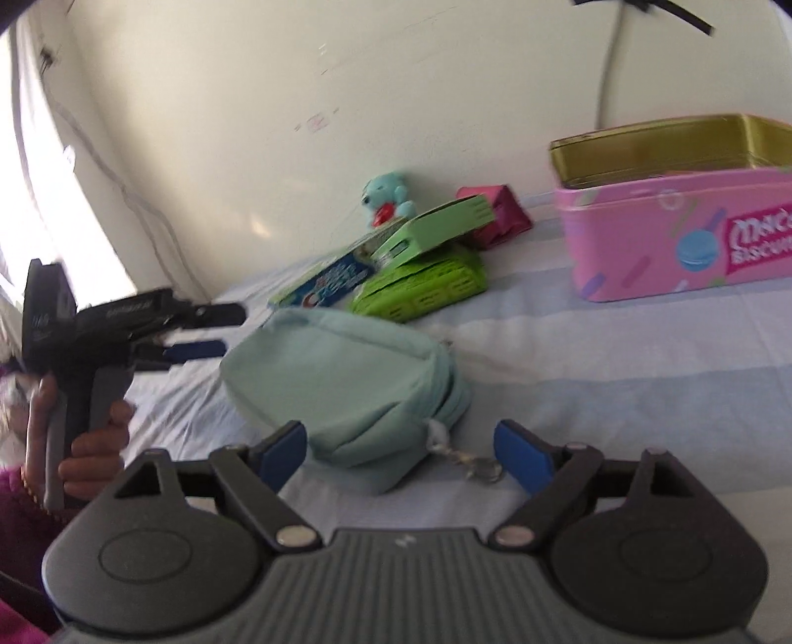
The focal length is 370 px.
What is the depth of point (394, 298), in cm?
27.8
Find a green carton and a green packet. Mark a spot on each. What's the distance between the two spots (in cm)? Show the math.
Green carton: pixel (458, 218), depth ≈ 28.0 cm
Green packet: pixel (446, 276), depth ≈ 27.0 cm
Gap in the image plane ≈ 5.1 cm
Depth gap = 28.0 - 27.0 = 1.0 cm
Straight-line distance = √(gap in the image plane² + depth gap²) = √(5.1² + 1.0²) = 5.2 cm
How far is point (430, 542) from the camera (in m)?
0.055
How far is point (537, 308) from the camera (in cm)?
22.9
